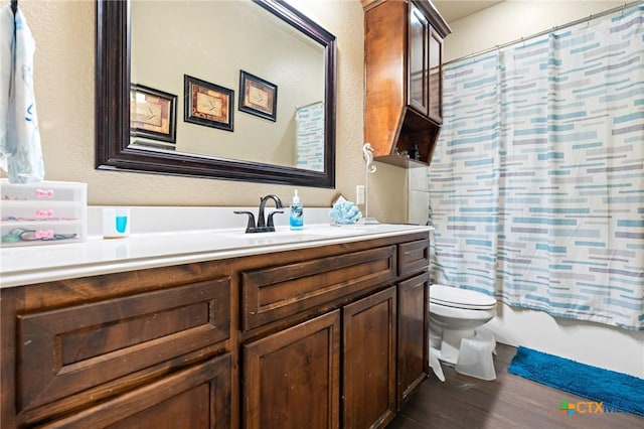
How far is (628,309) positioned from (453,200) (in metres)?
1.28

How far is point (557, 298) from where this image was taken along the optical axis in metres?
2.08

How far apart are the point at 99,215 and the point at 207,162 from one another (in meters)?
0.41

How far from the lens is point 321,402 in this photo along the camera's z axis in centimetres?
95

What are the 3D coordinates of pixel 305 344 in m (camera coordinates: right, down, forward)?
(-0.05, 0.40, 0.90)

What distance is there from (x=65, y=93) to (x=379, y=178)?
1739 millimetres

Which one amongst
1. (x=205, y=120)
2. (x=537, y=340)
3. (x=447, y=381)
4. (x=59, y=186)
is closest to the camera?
(x=59, y=186)

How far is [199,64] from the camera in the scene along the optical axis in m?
1.17

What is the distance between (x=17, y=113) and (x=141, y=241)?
387 mm

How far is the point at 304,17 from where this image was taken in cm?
156

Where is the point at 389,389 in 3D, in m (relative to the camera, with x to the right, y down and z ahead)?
(0.30, 0.78, 1.31)

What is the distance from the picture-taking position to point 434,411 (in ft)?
5.12

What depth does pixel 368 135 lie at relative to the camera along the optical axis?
1.97 m

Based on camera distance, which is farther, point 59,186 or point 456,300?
point 456,300

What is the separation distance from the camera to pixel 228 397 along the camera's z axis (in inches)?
27.3

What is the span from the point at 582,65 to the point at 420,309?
6.70ft

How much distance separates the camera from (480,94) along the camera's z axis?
8.00 feet

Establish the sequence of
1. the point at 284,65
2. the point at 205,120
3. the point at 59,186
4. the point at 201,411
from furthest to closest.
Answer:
the point at 284,65 → the point at 205,120 → the point at 59,186 → the point at 201,411

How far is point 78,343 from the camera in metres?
0.48

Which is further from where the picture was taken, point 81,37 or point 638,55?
point 638,55

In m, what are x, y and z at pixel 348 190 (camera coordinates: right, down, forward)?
(0.17, -0.15, 1.88)

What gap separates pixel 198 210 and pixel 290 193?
1.67 ft

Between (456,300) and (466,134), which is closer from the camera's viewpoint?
(456,300)
